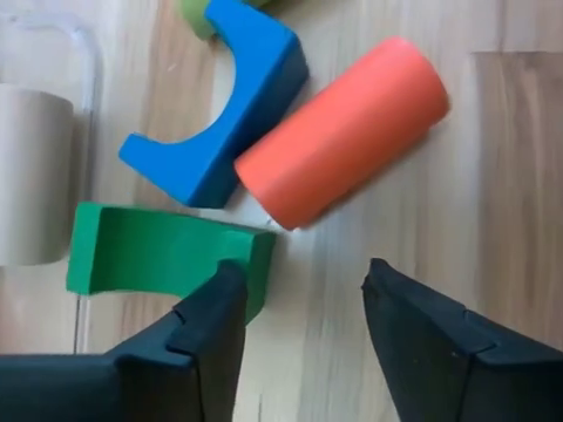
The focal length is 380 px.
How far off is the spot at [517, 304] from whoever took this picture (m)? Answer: 0.122 m
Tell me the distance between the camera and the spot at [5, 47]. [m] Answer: 0.158 m
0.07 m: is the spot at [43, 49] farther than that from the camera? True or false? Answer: True
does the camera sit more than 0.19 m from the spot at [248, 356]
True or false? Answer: False
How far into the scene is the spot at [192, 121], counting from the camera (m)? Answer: 0.143 m
